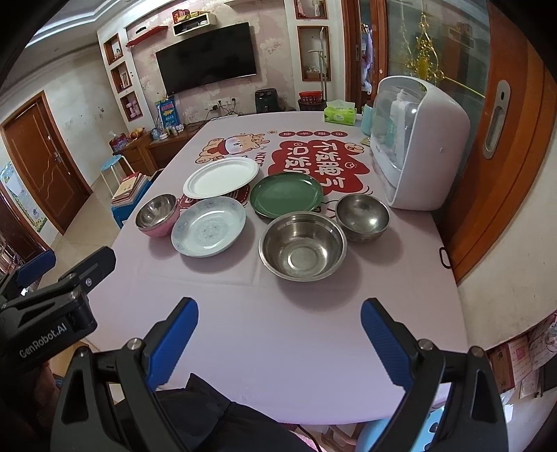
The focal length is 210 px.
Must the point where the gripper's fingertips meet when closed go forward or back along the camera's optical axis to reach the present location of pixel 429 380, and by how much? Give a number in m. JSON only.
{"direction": "back", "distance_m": 0.078}

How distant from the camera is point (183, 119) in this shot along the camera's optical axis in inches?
83.37

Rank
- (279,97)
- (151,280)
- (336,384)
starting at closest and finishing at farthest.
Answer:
(336,384)
(151,280)
(279,97)

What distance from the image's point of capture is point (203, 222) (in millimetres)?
487

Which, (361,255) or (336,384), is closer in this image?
(336,384)

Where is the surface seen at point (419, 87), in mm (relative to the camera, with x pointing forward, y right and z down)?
(293, 301, -328)

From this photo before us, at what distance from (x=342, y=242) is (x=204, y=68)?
234.7 centimetres

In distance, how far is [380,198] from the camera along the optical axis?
48.4 cm

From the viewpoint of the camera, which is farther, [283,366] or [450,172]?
[450,172]

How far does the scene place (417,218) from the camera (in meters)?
0.432

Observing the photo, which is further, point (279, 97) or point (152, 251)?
point (279, 97)

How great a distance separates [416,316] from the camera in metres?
0.297

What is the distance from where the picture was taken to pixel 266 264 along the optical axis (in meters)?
0.343

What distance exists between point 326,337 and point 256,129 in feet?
2.740

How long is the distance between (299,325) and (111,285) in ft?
1.502

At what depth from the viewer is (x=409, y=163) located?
13.15 inches

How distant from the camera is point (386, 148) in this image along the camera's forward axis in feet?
1.395

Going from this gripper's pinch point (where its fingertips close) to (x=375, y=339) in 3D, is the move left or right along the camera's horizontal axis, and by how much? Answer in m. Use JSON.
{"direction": "right", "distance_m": 0.049}

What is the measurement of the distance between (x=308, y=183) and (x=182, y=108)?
7.902 feet

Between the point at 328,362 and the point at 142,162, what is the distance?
2725 millimetres

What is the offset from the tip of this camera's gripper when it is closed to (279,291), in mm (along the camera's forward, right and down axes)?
(235, -1, 53)

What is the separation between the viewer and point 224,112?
2.043 metres

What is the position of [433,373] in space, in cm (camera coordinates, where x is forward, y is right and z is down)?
(5.3, 5.9, 5.1)

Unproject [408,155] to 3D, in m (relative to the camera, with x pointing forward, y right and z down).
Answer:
(0.323, 0.240, -0.158)

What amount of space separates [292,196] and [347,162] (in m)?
0.241

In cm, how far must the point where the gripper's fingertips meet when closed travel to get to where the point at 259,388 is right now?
23.0

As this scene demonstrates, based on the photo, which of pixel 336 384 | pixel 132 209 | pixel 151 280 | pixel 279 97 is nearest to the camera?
pixel 336 384
